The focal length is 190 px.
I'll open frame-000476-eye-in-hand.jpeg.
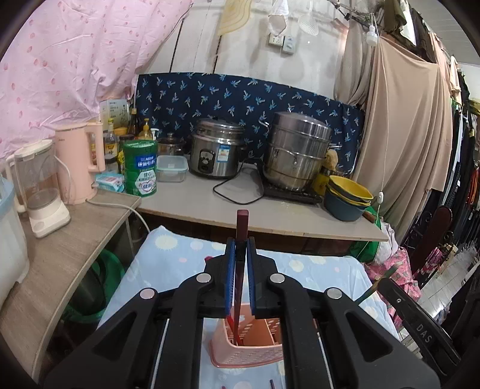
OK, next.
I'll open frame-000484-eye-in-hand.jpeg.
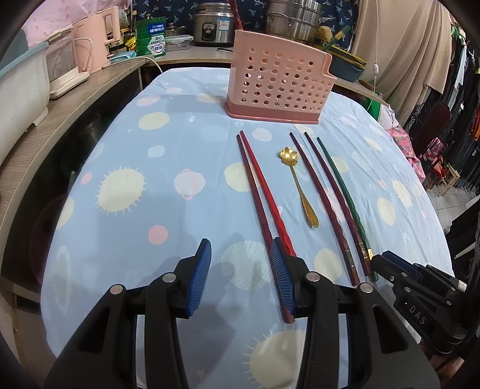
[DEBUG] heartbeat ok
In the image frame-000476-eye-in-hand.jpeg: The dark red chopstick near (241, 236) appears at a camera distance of 4.6 inches.
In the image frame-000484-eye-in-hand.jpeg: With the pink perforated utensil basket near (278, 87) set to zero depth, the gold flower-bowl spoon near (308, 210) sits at -2.2 inches.
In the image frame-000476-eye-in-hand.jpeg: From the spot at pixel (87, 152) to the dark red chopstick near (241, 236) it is 22.4 inches.
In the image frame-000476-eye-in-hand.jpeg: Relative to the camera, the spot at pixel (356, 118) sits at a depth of 37.0 inches.
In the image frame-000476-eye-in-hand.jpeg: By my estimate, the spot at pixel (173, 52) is 34.1 inches from the camera.
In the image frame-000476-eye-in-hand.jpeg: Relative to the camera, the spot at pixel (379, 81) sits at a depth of 28.4 inches.
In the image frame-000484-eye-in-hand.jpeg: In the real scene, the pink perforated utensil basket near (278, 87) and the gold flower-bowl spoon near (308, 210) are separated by 7.7 inches, point to point.
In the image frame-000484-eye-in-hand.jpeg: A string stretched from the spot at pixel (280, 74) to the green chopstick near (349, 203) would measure 8.3 inches.
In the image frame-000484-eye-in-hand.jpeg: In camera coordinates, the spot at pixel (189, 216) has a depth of 6.8 inches.
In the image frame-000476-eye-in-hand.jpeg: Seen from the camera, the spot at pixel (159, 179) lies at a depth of 27.9 inches.
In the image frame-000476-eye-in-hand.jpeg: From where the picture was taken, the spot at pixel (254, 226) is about 23.0 inches away.
